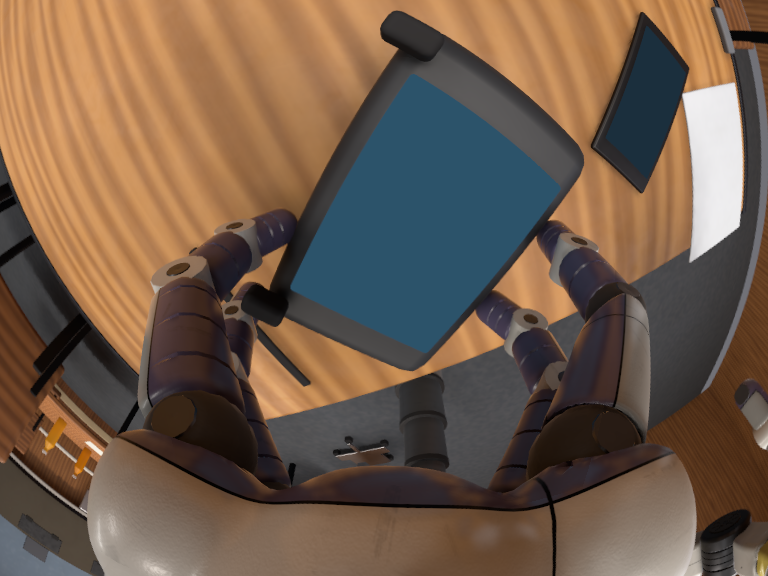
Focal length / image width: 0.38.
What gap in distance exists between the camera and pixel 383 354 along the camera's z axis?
0.218 m

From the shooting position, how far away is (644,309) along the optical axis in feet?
0.278

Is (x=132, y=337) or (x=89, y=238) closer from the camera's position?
(x=89, y=238)

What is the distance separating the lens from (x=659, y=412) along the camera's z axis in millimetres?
2023

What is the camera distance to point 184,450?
0.040 metres

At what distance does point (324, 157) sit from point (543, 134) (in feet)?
0.654

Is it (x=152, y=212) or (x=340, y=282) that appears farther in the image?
(x=152, y=212)

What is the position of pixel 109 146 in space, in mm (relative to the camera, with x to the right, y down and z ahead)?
(-357, -184, 230)

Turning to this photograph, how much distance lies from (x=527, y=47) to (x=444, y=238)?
0.232 metres

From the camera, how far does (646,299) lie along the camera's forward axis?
4.045ft

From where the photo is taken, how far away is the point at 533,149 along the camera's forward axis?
0.461 feet

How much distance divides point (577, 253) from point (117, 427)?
4481mm

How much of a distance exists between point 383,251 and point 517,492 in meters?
0.145

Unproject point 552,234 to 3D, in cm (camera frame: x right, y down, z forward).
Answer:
(10.5, -3.3, 16.0)

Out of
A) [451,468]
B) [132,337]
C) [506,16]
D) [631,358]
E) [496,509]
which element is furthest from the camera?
[451,468]

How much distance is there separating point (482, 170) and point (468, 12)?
198 millimetres

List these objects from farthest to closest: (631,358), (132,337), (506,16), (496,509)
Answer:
(132,337)
(506,16)
(631,358)
(496,509)

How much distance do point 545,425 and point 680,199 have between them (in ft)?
1.525

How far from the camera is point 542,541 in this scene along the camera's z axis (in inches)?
1.11

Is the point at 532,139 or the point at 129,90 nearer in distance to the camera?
the point at 532,139

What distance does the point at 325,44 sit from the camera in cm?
20.2

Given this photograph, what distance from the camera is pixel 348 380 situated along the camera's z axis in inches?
16.73

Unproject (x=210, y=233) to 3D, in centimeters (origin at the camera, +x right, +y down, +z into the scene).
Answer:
(-20.5, -6.4, 30.2)
